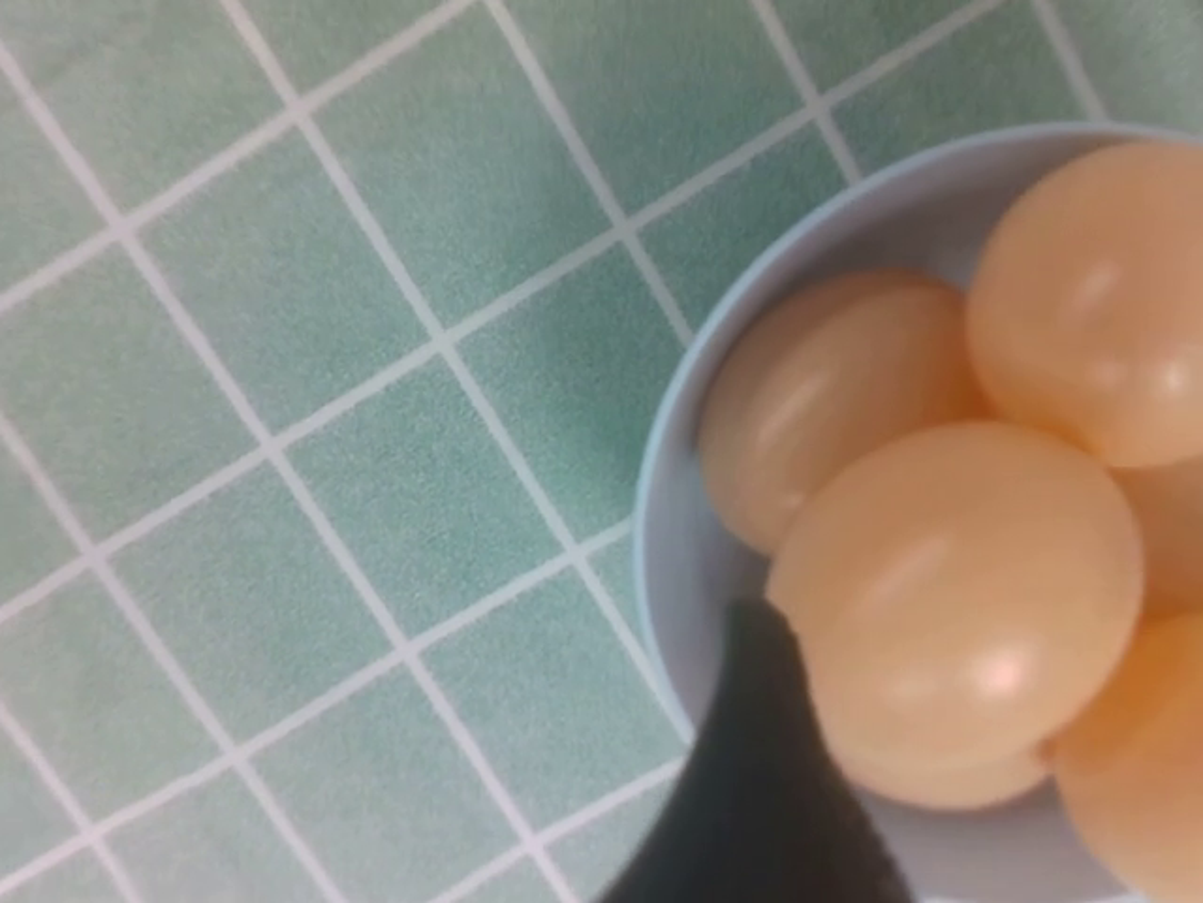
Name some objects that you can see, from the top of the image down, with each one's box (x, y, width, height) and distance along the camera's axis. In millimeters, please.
- light blue bowl: [635, 124, 549, 779], 180 mm
- orange egg: [968, 143, 235, 324], 141 mm
- orange egg: [699, 271, 284, 282], 172 mm
- orange egg: [767, 421, 376, 348], 140 mm
- orange egg: [1117, 457, 86, 160], 166 mm
- orange egg: [1053, 615, 150, 288], 155 mm
- orange egg: [833, 751, 216, 60], 184 mm

